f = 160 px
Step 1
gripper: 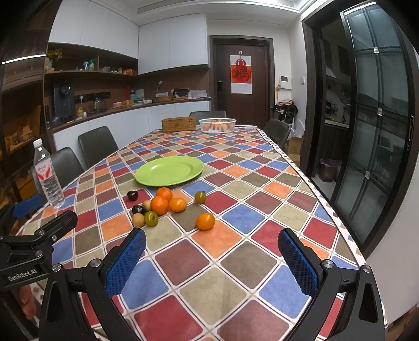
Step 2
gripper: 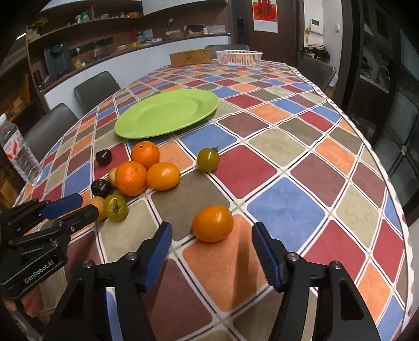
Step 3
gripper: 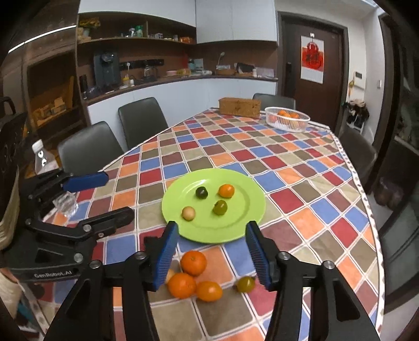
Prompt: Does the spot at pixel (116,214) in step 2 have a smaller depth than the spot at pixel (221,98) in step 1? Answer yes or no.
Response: Yes.

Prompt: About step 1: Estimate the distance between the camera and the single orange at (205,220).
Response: 0.279 meters.

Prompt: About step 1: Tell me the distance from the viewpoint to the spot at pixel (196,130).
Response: 1.152 meters.

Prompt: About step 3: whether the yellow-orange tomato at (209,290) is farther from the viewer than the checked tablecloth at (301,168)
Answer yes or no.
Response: No.

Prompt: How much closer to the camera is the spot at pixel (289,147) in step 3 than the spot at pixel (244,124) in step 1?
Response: 1.913 meters.

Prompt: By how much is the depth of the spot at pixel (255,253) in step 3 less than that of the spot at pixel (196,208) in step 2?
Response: 0.066 meters.

